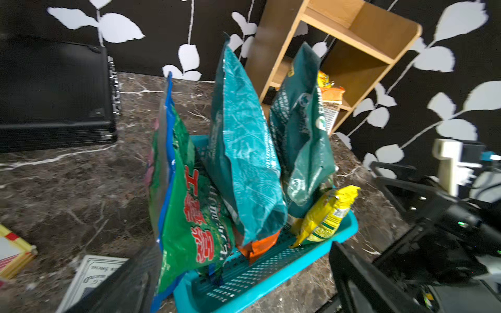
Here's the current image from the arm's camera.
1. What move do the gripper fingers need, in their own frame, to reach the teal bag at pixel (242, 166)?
0.3 centimetres left, 1.3 centimetres up, 6.1 centimetres forward.
